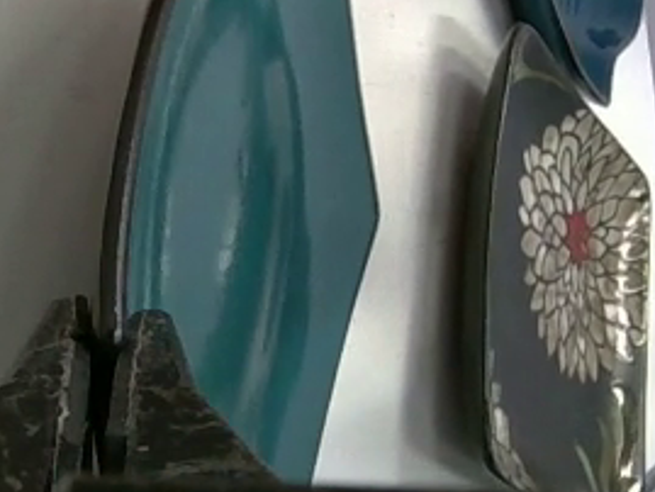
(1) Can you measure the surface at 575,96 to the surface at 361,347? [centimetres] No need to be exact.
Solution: 20
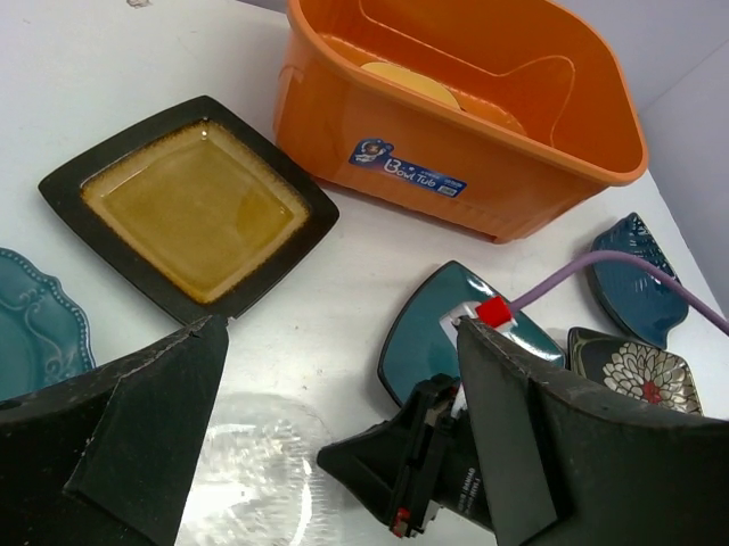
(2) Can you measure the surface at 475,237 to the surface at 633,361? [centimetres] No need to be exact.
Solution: 24
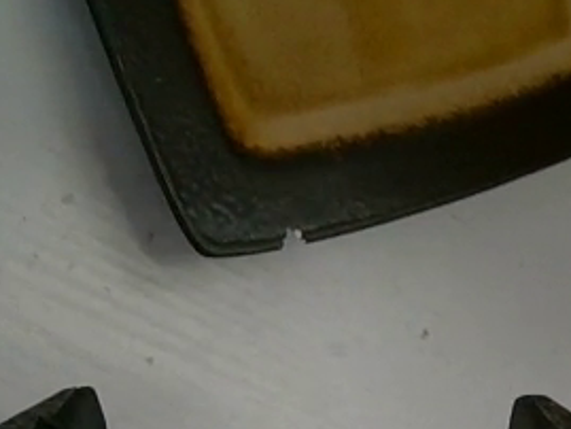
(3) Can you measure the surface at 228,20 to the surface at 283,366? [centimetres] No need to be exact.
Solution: 10
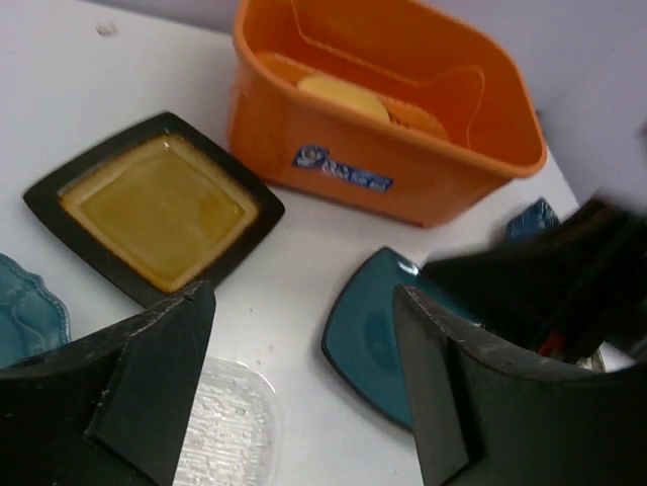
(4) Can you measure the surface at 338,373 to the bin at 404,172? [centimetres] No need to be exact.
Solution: 23
